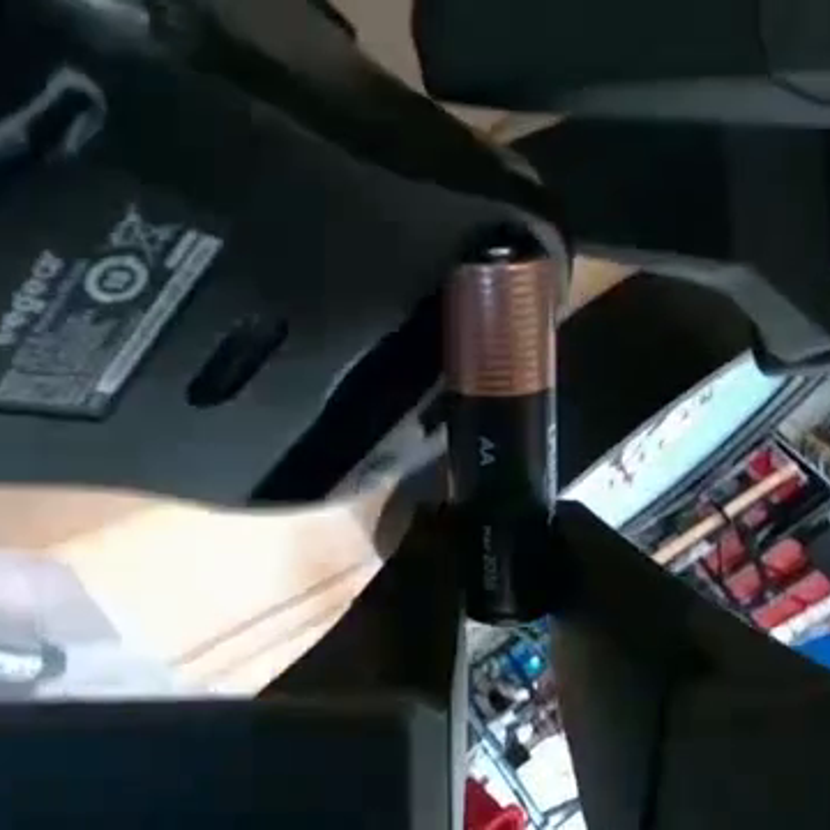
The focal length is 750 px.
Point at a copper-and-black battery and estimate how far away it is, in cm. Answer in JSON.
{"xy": [506, 287], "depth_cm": 8.7}
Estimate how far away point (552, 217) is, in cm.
9.0
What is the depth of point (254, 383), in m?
0.09
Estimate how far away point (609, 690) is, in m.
0.07
